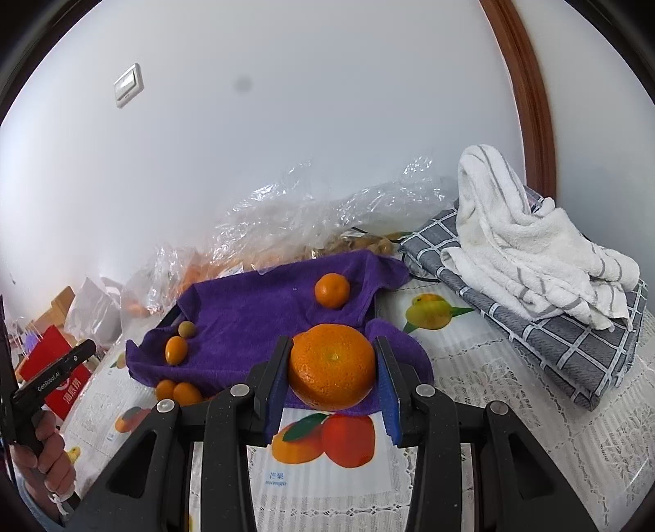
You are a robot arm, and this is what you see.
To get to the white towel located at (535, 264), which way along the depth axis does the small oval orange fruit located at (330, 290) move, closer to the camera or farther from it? Closer.
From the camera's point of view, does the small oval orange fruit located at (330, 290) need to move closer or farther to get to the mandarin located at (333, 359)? Closer.
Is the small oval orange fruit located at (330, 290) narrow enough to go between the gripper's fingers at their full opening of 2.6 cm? No.
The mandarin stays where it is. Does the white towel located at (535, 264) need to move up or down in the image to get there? Down.
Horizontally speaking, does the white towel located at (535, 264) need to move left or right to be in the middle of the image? Left.
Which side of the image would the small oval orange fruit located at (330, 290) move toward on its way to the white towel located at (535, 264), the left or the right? Right.
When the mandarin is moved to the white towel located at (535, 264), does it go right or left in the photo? Right.
